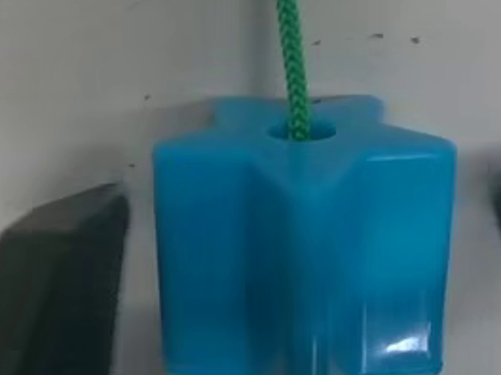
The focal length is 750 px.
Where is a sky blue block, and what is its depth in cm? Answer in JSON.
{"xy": [302, 250], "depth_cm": 7.5}
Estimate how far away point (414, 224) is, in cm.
8.5
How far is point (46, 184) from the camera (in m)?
0.104
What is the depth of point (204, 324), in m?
0.088
